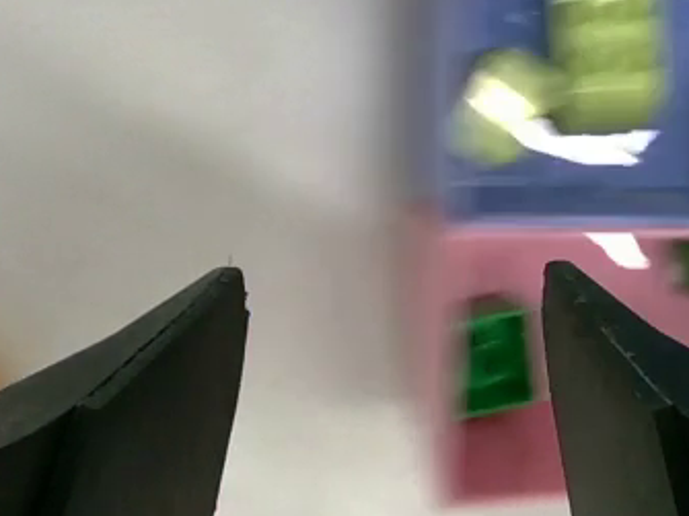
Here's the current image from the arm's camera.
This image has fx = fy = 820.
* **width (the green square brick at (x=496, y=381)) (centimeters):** 2.0
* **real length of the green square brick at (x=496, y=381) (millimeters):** 35
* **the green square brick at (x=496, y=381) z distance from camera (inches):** 10.2
